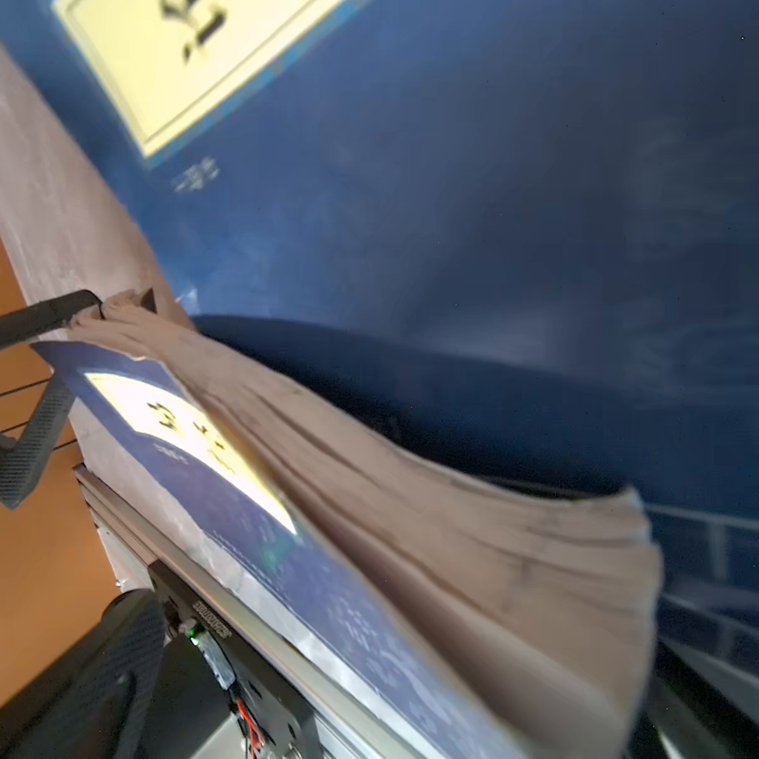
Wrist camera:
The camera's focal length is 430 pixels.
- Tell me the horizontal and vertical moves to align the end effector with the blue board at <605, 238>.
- 0.031 m right; 0.077 m up
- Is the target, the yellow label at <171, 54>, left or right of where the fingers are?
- left
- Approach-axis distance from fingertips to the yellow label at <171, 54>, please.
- 0.031 m
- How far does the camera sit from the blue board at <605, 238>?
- 0.053 m
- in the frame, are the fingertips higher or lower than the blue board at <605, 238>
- lower
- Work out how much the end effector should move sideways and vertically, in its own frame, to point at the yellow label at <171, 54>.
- 0.033 m left; 0.100 m up
